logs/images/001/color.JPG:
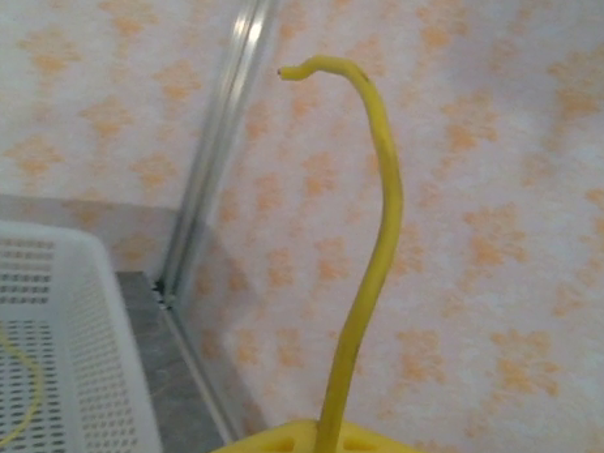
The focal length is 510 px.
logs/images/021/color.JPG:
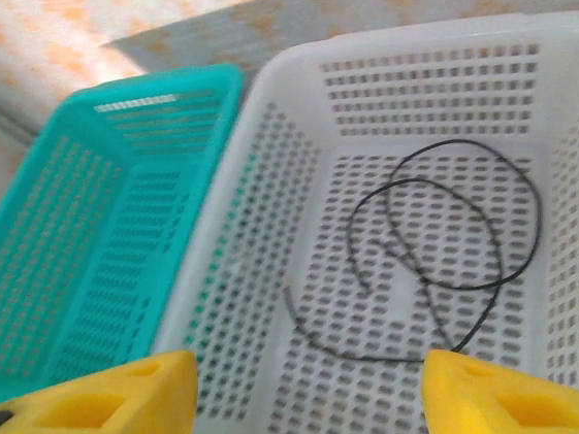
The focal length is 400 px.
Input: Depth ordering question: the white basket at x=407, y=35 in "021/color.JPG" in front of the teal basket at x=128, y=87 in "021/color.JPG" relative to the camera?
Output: Yes.
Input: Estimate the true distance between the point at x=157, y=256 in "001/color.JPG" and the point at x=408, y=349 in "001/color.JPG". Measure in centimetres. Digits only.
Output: 46.1
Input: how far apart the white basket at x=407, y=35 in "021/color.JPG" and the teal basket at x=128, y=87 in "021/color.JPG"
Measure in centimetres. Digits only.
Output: 28.3
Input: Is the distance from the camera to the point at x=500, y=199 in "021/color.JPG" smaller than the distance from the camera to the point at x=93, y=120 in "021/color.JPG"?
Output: Yes.
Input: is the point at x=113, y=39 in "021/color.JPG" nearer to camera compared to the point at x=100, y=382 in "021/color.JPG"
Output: No.
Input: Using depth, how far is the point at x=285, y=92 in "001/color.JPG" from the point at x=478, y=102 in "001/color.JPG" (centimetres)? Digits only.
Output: 26.4
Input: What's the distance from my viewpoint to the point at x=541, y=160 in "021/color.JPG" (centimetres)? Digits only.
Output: 31.1
